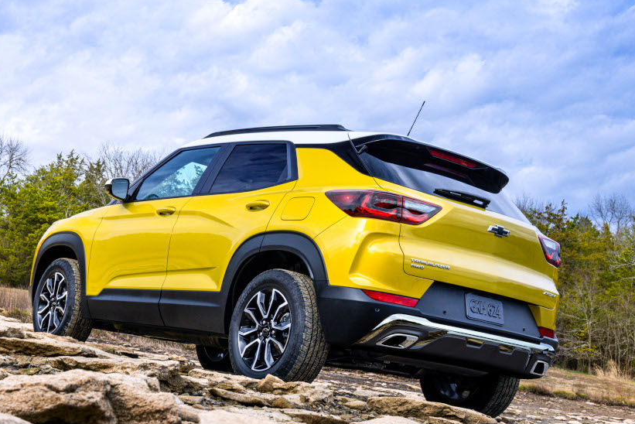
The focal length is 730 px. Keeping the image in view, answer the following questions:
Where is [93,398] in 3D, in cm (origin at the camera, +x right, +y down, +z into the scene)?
(-90, 75, 284)

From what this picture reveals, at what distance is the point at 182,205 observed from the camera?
609cm

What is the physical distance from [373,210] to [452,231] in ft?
1.91

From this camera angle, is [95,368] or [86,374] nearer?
[86,374]

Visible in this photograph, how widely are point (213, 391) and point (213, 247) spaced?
147cm

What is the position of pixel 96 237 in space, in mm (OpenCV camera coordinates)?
(-2093, 245, 6733)

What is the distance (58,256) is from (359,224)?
397 centimetres

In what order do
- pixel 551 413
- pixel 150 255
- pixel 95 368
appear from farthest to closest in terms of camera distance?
pixel 551 413, pixel 150 255, pixel 95 368

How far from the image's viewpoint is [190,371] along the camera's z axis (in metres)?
5.32

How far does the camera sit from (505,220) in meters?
5.44

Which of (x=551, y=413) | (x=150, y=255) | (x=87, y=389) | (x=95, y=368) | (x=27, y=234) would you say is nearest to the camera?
(x=87, y=389)

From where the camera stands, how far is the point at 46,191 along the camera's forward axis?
39.8 meters

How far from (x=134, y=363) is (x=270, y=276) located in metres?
1.13

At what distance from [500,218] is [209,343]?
309 cm

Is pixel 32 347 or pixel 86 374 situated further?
pixel 32 347

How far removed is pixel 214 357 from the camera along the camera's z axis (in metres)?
7.49

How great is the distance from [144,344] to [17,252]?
3188cm

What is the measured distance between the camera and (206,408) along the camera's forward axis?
4.00m

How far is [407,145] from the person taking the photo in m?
5.35

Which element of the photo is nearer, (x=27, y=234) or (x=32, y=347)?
(x=32, y=347)

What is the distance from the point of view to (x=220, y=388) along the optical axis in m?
4.50

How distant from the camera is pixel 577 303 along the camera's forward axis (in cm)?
4200

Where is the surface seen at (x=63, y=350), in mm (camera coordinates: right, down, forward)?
(-1776, 972, 4930)
